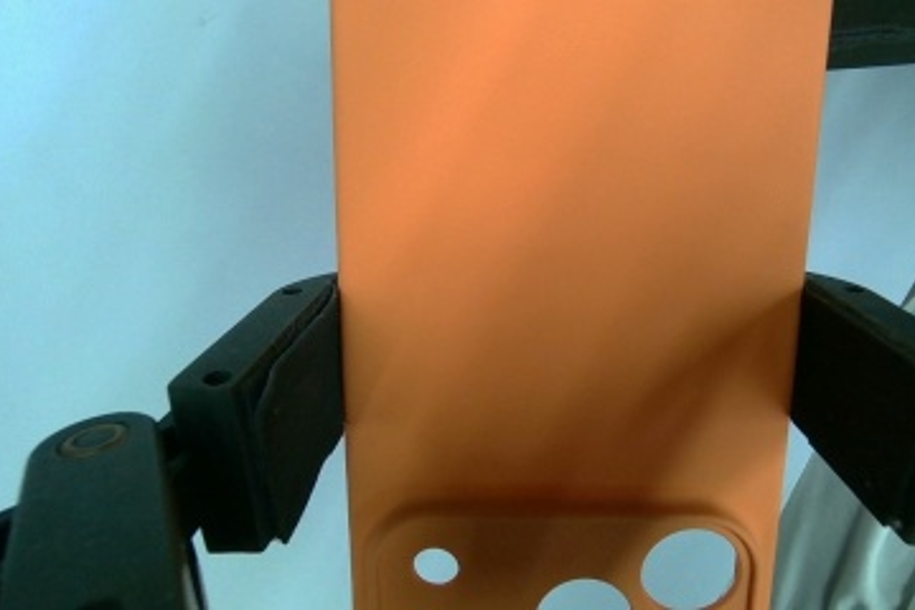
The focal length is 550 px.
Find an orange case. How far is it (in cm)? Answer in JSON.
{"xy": [578, 133], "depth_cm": 7.8}
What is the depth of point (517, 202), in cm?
7.9
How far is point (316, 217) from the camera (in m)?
0.17
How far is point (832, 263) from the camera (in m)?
0.21
